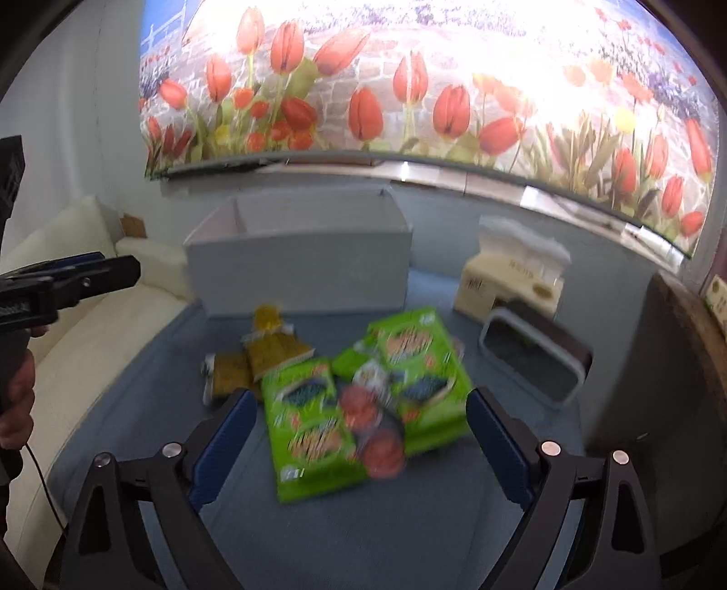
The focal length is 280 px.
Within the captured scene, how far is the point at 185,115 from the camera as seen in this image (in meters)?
0.472

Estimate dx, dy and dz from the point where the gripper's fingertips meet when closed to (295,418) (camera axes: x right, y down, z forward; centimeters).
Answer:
(-5.9, 6.0, 11.0)

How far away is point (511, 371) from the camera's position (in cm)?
29.0

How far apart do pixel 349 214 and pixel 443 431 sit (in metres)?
0.399

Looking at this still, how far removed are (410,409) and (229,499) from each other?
18.4 cm

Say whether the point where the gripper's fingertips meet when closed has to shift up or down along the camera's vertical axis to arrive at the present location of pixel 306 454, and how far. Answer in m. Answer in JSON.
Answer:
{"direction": "down", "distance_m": 0.082}

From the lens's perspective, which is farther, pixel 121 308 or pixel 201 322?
pixel 121 308

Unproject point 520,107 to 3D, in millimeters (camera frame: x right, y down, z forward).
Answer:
(246, -315, 286)

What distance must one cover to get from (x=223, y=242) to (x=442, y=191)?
1.241ft

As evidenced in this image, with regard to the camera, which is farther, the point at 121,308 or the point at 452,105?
the point at 121,308

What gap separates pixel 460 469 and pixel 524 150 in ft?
1.464

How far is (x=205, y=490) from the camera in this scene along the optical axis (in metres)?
0.060

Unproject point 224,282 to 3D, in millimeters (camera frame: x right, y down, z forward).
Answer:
(-174, -40, 331)

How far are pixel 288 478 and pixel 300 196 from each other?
1.430ft

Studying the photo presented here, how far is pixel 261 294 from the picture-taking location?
34.9 centimetres

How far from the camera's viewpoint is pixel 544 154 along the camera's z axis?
0.315 meters

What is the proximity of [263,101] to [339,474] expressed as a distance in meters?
0.614

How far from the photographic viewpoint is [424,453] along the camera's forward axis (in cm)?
22.9

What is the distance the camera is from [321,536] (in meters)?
0.170

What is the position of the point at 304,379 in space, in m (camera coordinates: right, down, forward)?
(-0.054, 0.066, 0.271)

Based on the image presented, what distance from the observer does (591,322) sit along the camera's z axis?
463 mm

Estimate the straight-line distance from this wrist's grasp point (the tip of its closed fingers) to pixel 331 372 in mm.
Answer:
160

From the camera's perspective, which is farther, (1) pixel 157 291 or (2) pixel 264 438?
(1) pixel 157 291

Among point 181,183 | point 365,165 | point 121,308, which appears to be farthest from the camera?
point 121,308

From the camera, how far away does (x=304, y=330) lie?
0.352 metres

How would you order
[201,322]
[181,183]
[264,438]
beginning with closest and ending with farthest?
[264,438]
[201,322]
[181,183]

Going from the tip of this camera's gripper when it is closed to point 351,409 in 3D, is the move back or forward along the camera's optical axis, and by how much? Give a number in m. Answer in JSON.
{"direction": "forward", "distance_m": 0.119}
